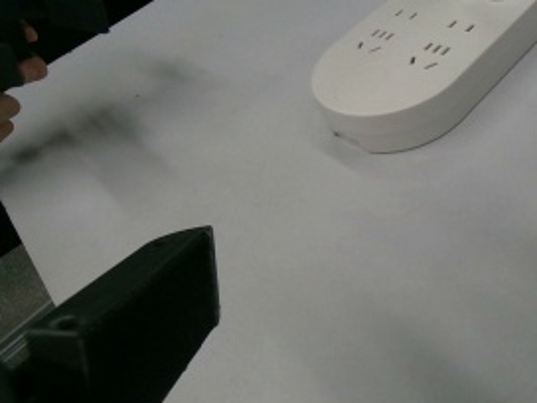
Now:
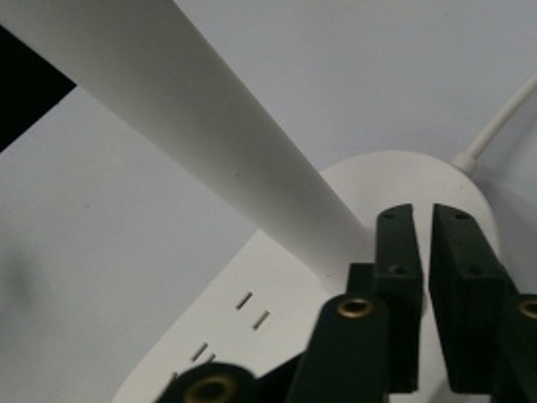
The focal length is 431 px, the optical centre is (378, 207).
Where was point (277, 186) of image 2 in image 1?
out of view
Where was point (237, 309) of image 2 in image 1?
[396, 15]
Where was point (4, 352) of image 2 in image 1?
[176, 103]
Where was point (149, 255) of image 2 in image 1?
[289, 45]
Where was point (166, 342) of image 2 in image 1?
[349, 35]
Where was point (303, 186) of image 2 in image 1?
out of view
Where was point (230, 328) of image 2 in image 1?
[393, 22]
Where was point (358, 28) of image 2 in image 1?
out of view
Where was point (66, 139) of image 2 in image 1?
[182, 7]
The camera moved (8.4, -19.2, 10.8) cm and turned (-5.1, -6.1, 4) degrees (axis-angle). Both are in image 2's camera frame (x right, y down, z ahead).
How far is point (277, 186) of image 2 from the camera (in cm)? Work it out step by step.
Match in image 1: out of view, so can't triangulate
Estimated depth ≈ 10.2 cm
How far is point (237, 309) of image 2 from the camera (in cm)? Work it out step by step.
Match in image 1: (396, 15)
Lens distortion: small
Corrected for the turn = (396, 15) rotated by (5.1, 6.1, -4) degrees = (429, -37)
Shift in y = -37 - 309 = -346 px
Pixels from centre = -37 - 207 = -244 px
Depth = (focal length × move down - pixels from centre × move ahead) / shift = (431 × (-19.2) - (-244) × 10.8) / (-346) = (-8275.2 - (-2635.2)) / (-346) = -5640 / (-346) = 16.3 cm
